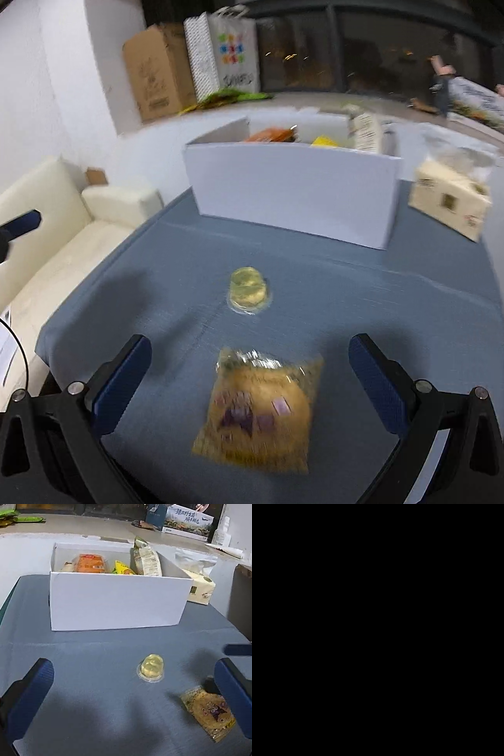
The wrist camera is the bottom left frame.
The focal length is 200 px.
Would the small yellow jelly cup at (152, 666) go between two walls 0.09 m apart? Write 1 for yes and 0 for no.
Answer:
1
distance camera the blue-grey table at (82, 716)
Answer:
0.215 m
